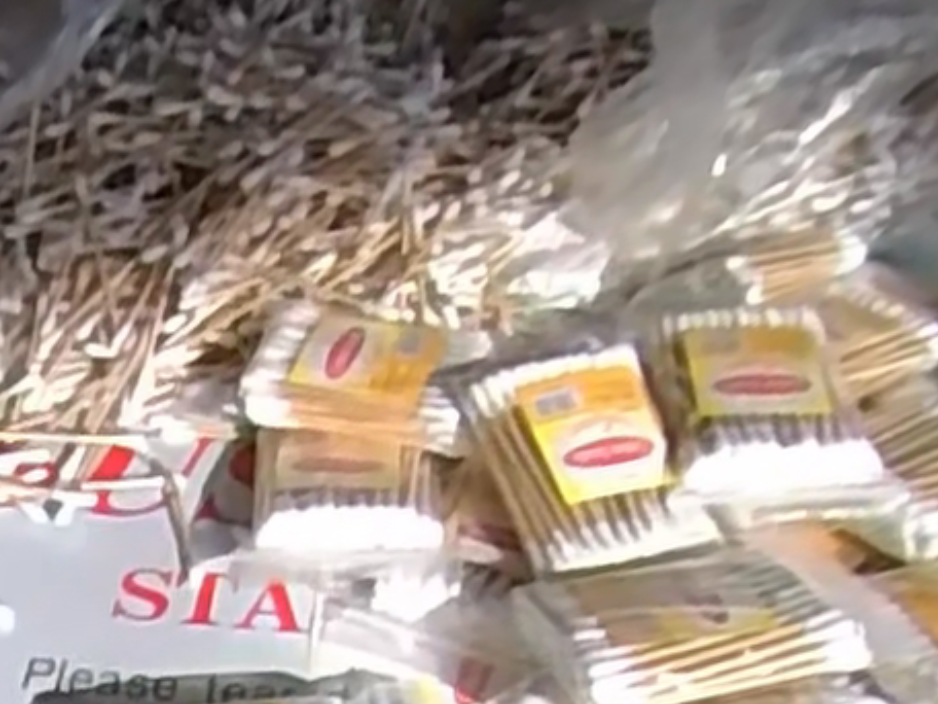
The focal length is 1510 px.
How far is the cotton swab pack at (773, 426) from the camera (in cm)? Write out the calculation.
Opposite edges: (676, 457), (881, 459)
True size ≈ 6.4 cm
Apparent size = sqrt((881 - 676)^2 + (459 - 457)^2) = 205 px
Depth = focal length * true size / apparent size = 1510 * 6.4 / 205 = 47.1 cm
